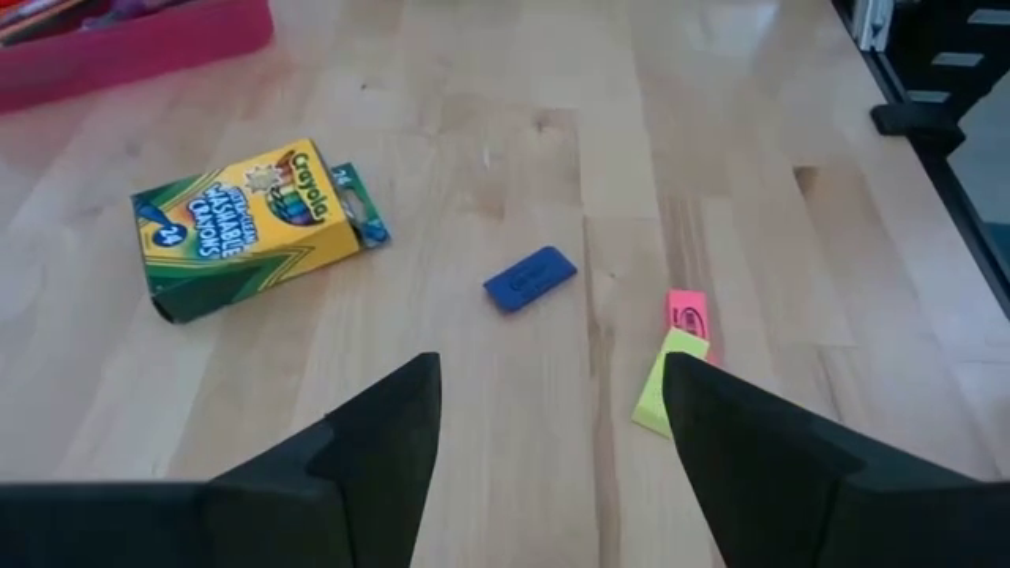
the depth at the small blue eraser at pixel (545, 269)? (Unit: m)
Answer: 0.277 m
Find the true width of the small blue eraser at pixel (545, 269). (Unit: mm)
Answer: 22 mm
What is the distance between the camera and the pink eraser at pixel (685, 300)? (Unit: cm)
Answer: 26.8 cm
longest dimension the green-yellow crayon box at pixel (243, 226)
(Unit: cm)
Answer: 12.1 cm
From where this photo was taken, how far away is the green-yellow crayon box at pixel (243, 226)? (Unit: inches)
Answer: 10.3 in
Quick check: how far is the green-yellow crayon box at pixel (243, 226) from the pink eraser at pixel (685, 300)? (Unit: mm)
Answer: 232 mm
